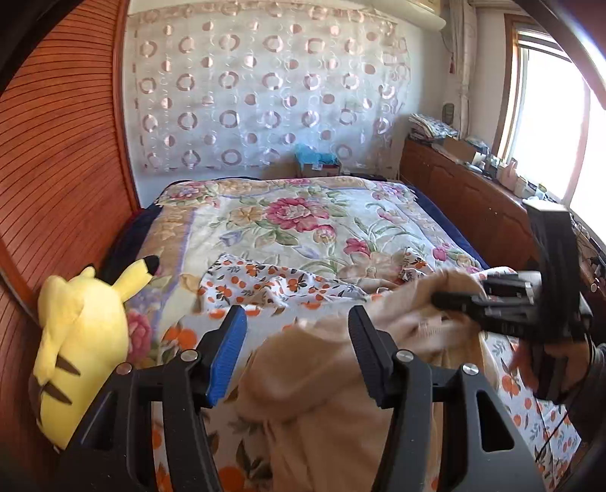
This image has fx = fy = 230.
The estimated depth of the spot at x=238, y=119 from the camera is 1.49 m.
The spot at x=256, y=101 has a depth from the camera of 1.43 m.
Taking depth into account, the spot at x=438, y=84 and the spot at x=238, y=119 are 1.87 m apart.
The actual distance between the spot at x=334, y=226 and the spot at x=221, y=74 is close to 1.38 m.
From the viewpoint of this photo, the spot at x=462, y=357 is 0.13 m away.
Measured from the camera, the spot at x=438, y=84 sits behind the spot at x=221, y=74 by 0.24 m.
